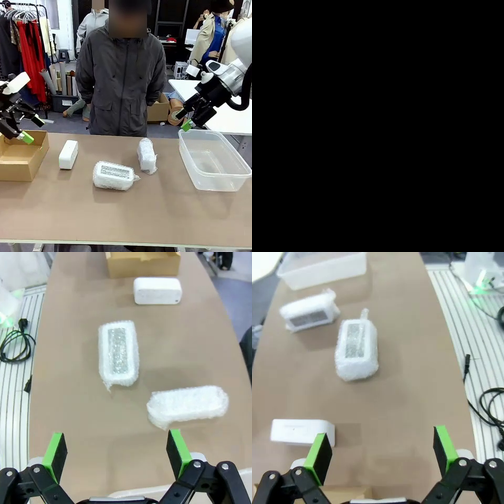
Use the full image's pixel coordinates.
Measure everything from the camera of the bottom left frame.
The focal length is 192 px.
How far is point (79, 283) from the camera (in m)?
0.594
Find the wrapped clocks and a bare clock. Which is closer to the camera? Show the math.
Wrapped clocks: pixel (118, 353), depth ≈ 42.2 cm
Bare clock: pixel (157, 291), depth ≈ 48.1 cm
Depths: 42.2 < 48.1
Answer: wrapped clocks
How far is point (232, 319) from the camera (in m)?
1.557
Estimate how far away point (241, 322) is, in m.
1.539
